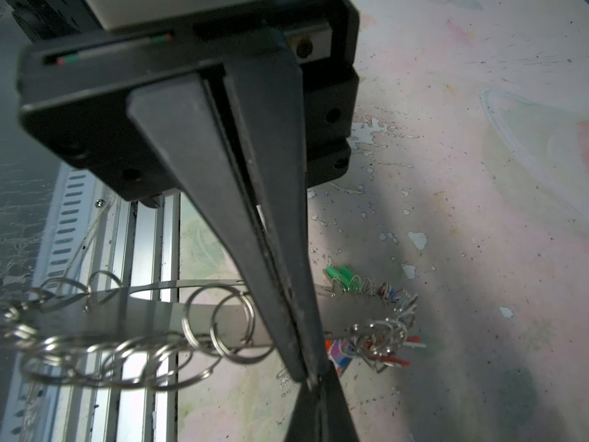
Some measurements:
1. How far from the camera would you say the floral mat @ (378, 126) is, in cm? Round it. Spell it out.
Thirty-two centimetres.
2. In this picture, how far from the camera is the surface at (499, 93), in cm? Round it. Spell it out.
Thirty-three centimetres.
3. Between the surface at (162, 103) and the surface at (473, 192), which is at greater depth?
The surface at (473, 192).
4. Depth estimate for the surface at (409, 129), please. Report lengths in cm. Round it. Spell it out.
Thirty-two centimetres.
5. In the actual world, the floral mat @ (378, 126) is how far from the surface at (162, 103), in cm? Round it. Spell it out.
Thirty-one centimetres.
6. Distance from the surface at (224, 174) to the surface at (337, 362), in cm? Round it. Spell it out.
Twenty centimetres.
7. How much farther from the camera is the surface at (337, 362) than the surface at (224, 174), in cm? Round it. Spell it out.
Fourteen centimetres.
